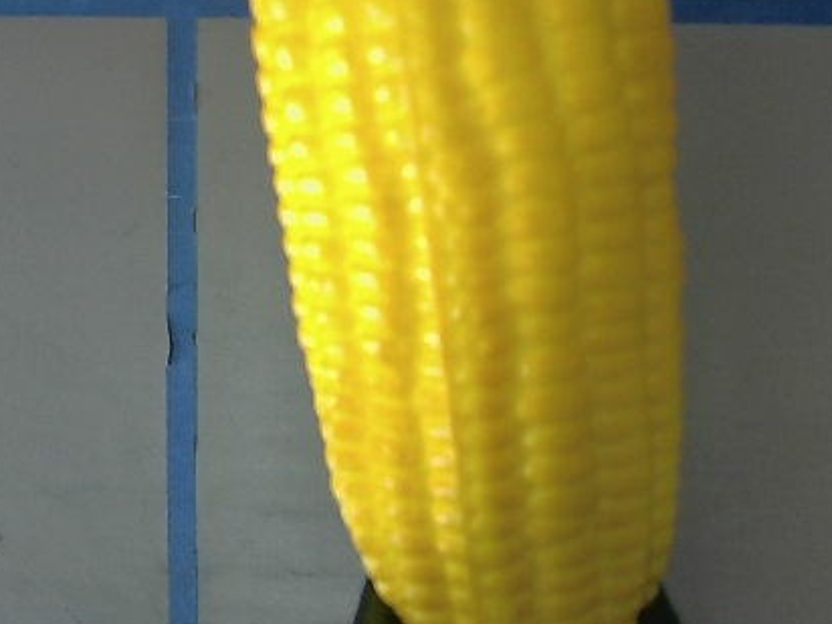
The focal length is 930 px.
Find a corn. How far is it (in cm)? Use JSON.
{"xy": [467, 81], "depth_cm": 9.6}
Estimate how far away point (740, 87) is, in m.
0.287
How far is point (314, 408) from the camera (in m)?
0.307
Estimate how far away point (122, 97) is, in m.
0.301
